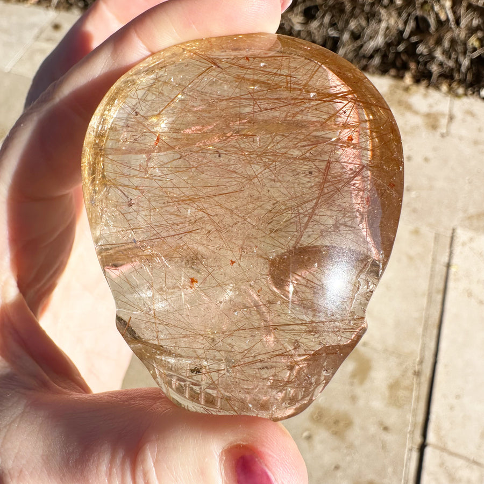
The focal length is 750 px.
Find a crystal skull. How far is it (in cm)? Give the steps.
Pixel: (243, 216)
Endpoints: (241, 413), (246, 36)
Size in the image = √((246 − 241)² + (413 − 36)²) = 377 px
Physical size ≈ 7.0 cm
Distance from the camera = focal length × physical size ÷ size in the image = 750 × 7.0 ÷ 377 = 13.9 cm
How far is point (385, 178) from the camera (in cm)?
14.3
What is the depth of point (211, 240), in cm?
13.7
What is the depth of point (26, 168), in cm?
16.1
